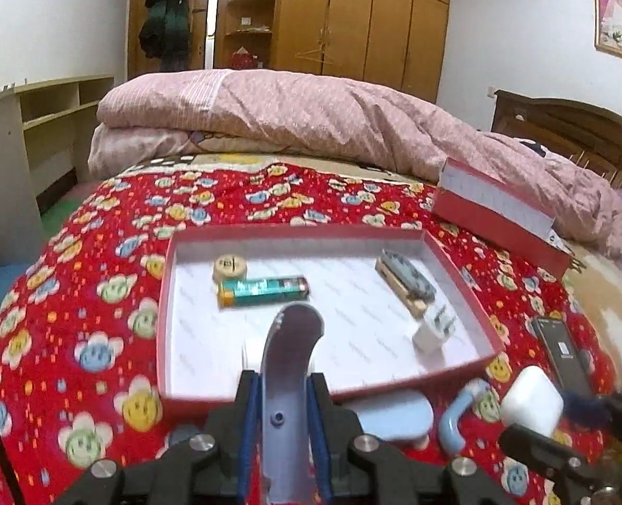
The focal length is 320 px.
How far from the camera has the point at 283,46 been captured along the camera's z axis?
7.776 feet

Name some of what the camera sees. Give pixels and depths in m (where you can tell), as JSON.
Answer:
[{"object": "white plug", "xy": [434, 334], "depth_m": 0.245}, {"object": "light blue hook", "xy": [450, 425], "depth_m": 0.191}, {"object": "green battery", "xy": [263, 291], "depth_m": 0.269}, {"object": "red lid", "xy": [497, 214], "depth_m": 0.458}, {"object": "shallow red tray", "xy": [344, 325], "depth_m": 0.267}, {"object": "phone", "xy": [560, 355]}]

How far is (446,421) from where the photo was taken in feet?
0.640

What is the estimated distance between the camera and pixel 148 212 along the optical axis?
398mm

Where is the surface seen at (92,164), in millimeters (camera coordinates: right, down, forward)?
(-541, -248, 659)

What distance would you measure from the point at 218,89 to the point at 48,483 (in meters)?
0.843

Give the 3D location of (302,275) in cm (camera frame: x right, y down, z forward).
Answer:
(-0.8, 2.2, 31.0)

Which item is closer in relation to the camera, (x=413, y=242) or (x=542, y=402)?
(x=542, y=402)

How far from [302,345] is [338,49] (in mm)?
2993

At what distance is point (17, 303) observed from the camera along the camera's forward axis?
22.2cm

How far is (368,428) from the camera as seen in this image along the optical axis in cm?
18.6

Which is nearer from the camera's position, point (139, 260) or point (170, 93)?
point (139, 260)

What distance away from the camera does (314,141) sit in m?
0.746

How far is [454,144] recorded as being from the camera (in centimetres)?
78.8

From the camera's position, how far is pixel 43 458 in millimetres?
120

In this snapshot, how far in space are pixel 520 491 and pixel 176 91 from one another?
92.3cm

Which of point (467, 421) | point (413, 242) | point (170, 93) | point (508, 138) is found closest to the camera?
point (467, 421)

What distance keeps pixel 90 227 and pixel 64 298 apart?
5.89 inches
